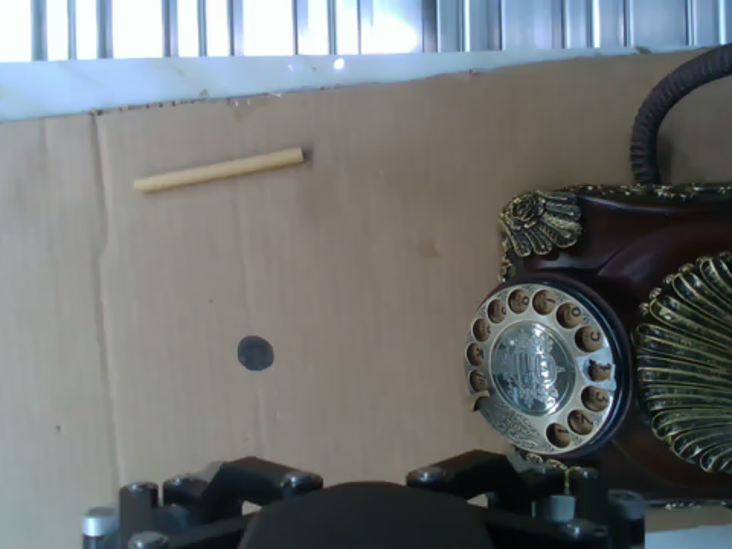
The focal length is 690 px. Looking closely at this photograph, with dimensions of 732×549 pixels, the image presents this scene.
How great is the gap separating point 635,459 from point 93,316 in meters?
0.31

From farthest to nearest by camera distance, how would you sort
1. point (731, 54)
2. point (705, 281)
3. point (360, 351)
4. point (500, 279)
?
point (360, 351) > point (500, 279) > point (731, 54) > point (705, 281)

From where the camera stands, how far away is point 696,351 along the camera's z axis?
29.3cm

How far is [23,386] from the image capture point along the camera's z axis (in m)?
0.42

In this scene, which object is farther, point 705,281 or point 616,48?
point 616,48

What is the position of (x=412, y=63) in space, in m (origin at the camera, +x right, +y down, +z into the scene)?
(0.029, -0.130, 0.423)

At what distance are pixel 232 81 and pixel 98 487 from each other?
258 mm

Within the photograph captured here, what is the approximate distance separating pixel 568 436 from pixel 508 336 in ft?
0.18

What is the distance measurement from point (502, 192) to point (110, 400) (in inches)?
10.52

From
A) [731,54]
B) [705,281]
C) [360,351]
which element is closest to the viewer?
[705,281]

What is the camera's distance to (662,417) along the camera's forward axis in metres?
0.30

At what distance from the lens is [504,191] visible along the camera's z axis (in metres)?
0.42

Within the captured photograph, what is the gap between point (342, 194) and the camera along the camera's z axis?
418 mm

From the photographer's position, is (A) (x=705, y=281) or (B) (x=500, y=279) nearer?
(A) (x=705, y=281)

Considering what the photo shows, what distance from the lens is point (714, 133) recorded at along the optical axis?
41.7 cm

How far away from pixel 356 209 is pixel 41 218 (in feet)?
0.61

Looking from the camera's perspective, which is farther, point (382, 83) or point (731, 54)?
point (382, 83)

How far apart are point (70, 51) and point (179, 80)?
6.9cm

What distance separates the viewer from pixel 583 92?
16.47 inches

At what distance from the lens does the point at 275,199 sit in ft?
1.37

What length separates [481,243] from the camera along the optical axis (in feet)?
1.37

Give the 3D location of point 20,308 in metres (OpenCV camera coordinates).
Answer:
(-0.206, 0.020, 0.416)

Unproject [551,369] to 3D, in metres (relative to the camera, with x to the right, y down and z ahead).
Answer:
(0.087, 0.044, 0.321)
